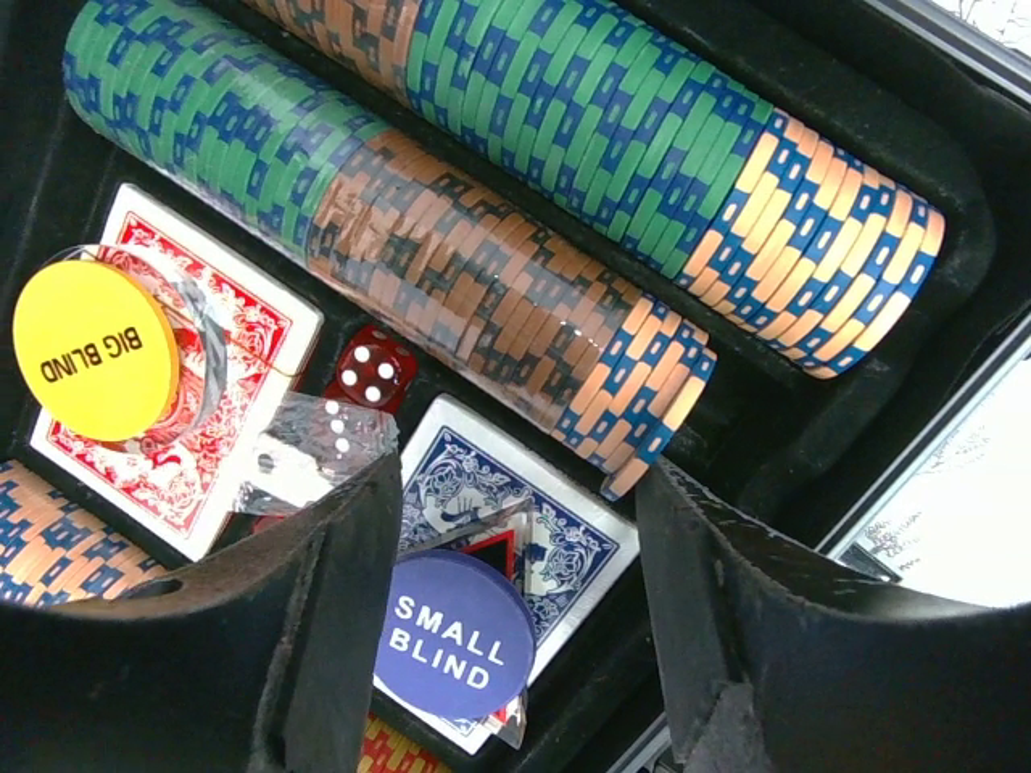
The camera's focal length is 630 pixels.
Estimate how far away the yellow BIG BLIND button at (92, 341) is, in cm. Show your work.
True span ≈ 4.9 cm
Edge pixels: (53, 263), (139, 435)
Span in pixels = √((139 - 53)² + (435 - 263)²) = 192 px
Distance from the camera = focal length · true span / span in pixels = 630 · 4.9 / 192 = 16.1 cm
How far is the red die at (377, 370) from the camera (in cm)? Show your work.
True span ≈ 2.0 cm
Edge pixels: (340, 356), (410, 384)
Span in pixels = √((410 - 340)² + (384 - 356)²) = 75 px
Distance from the camera = focal length · true span / span in pixels = 630 · 2.0 / 75 = 16.8 cm
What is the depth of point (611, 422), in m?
0.13
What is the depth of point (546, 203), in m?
0.14
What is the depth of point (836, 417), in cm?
12.7
